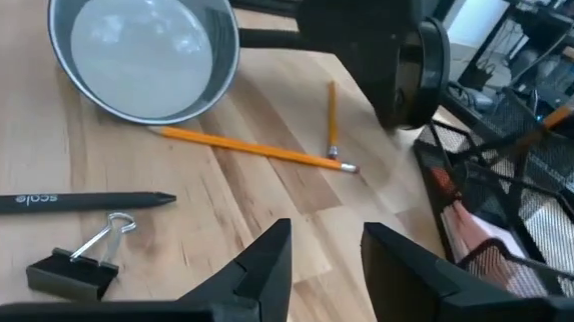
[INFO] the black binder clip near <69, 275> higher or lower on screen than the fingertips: lower
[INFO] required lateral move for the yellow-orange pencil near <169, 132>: left
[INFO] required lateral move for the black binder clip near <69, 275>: left
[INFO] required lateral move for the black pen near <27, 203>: left
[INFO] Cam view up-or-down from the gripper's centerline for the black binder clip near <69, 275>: down
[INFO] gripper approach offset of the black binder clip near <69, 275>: 29 millimeters
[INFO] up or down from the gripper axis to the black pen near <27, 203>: down
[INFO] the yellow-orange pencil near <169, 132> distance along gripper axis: 159 millimeters
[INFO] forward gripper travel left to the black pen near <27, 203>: 60 millimeters
